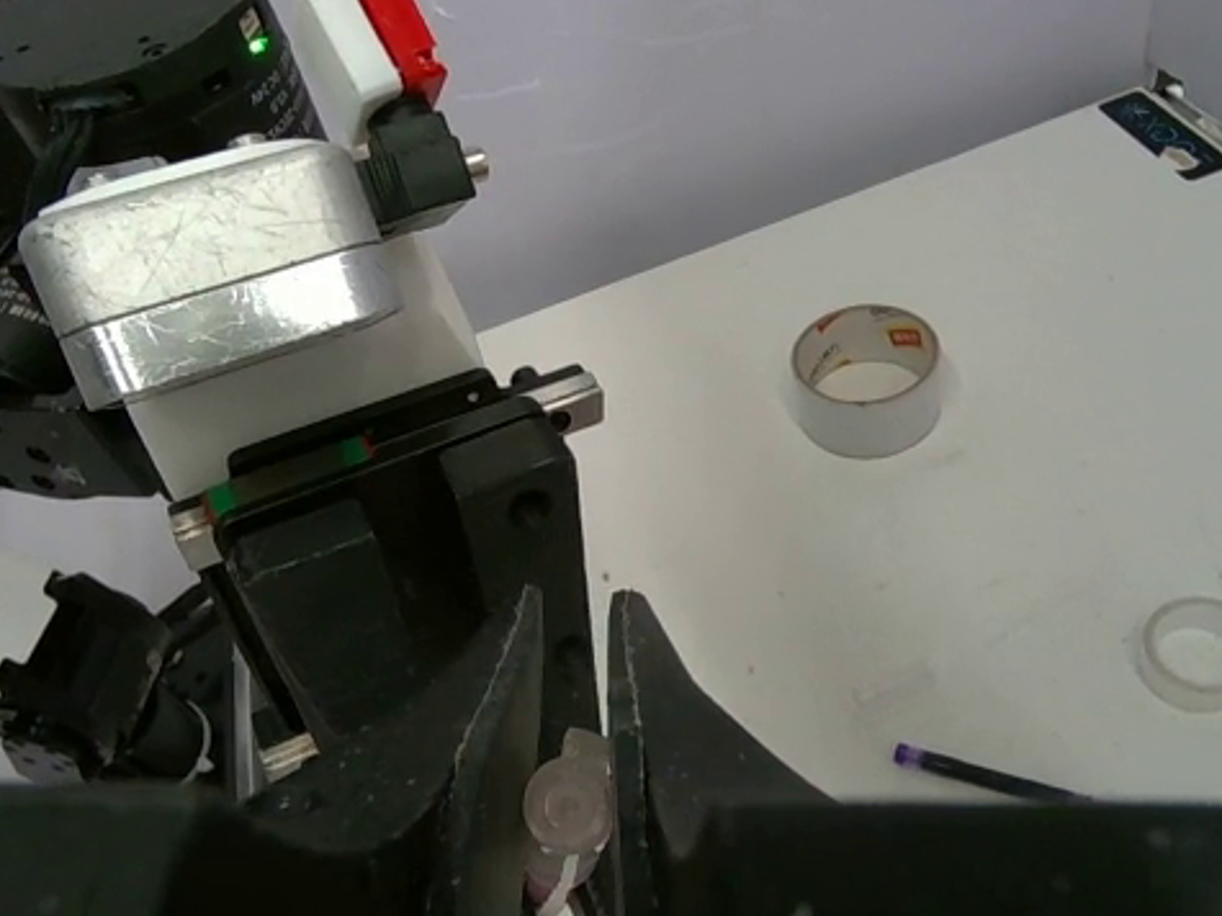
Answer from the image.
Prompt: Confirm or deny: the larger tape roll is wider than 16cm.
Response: no

